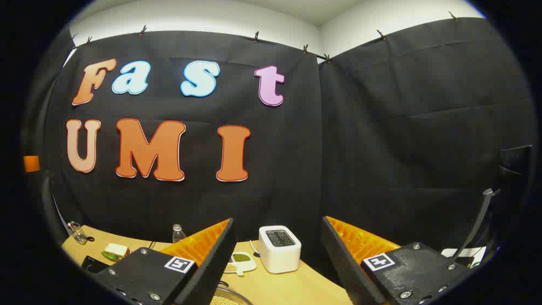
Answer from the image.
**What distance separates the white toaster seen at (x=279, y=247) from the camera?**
0.490 metres

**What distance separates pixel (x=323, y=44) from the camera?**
1.479 metres

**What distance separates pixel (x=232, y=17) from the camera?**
1.016 metres

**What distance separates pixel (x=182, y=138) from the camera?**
0.711 metres

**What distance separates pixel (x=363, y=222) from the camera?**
0.701 metres

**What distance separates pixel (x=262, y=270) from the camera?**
0.519 metres

